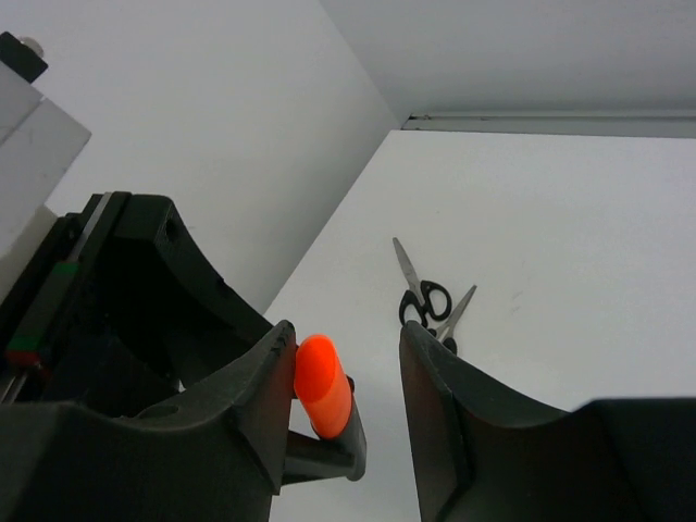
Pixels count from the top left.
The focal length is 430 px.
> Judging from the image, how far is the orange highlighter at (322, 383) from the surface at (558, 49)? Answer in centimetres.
53.6 cm
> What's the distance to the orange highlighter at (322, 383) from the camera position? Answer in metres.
0.142 m
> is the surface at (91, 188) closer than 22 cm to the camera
No
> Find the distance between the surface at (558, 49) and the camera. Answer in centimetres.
50.7 cm
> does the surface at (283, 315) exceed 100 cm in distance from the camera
No
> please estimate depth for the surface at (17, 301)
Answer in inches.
4.2 in
